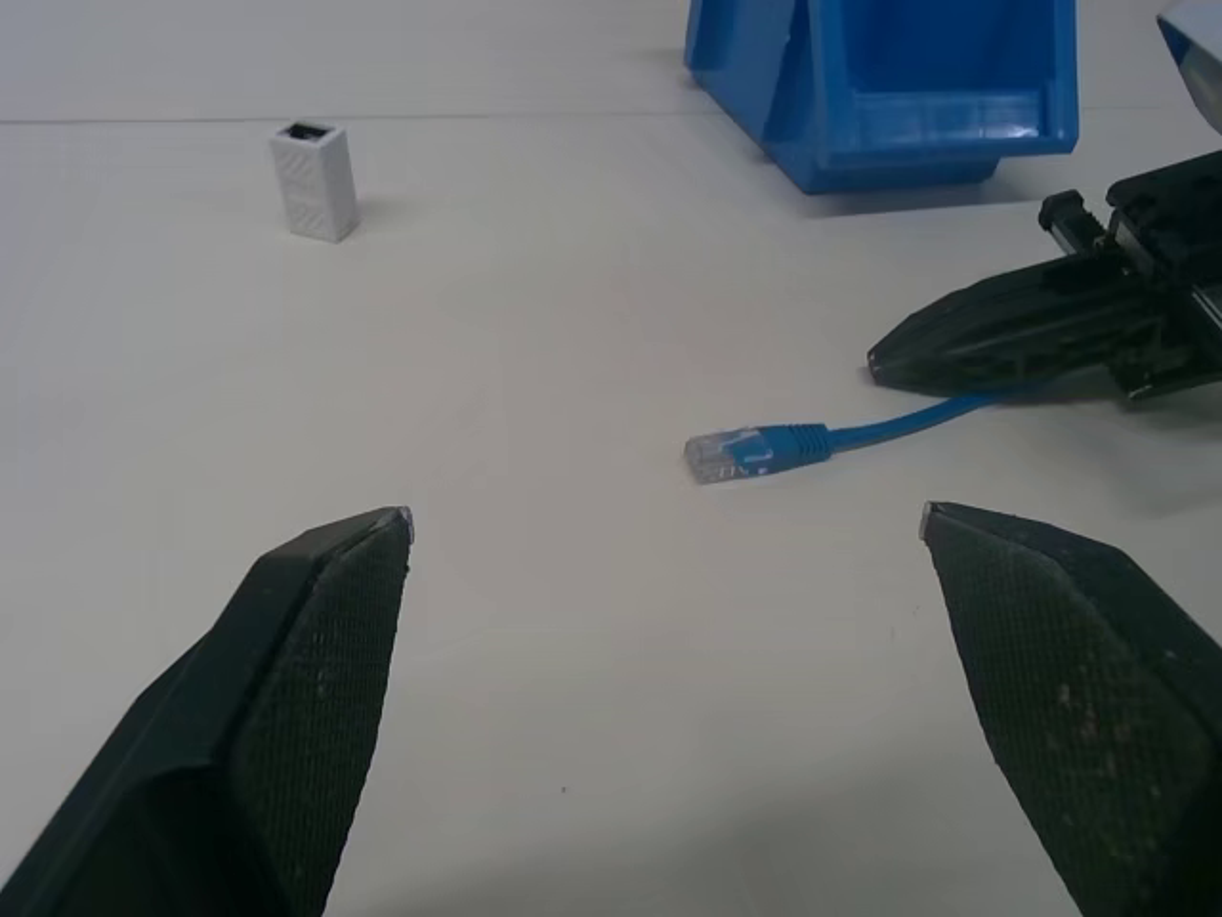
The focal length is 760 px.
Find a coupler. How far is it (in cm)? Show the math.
Pixel: (314, 176)
Edges: (305, 123), (324, 240)
Apparent span = √((324 - 305)² + (240 - 123)²) = 119 px
Actual span ≈ 3.7 cm
Distance from the camera = focal length · actual span / apparent span = 760 · 3.7 / 119 = 23.6 cm
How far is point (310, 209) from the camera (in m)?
0.250
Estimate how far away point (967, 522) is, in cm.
9.3
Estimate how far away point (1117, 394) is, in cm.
24.4
